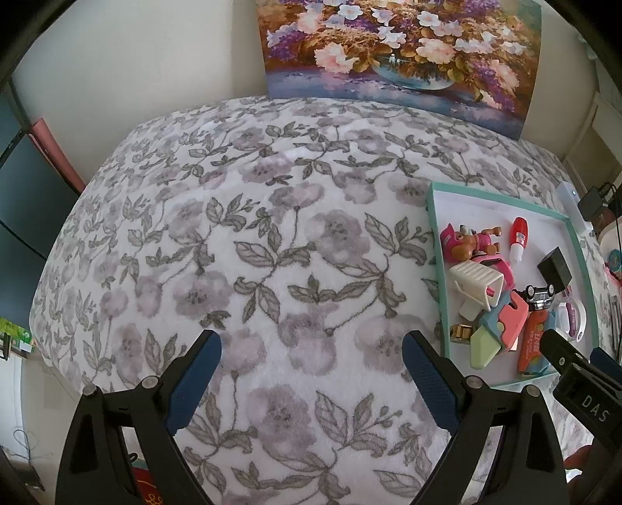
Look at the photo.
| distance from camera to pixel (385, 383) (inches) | 7.4 |
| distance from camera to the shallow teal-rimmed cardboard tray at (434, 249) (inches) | 9.0 |
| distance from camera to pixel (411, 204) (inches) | 10.6 |
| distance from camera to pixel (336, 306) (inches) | 8.9 |
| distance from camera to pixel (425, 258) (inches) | 9.4 |
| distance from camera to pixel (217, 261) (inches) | 10.3 |
